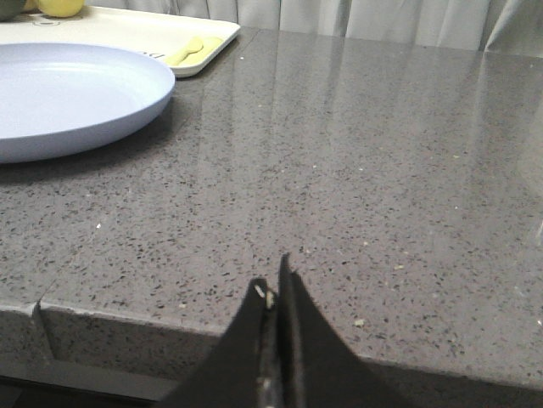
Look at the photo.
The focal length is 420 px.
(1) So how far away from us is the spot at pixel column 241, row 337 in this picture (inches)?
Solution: 3.2 in.
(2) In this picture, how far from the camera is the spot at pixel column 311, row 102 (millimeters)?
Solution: 421 mm.
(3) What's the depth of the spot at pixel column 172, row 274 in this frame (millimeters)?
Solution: 202 mm.
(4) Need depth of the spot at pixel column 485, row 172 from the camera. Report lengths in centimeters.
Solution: 31.9 cm.
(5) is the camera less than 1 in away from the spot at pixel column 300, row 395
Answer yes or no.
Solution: No.
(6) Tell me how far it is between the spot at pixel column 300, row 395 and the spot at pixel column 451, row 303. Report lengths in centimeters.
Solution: 16.1 cm.
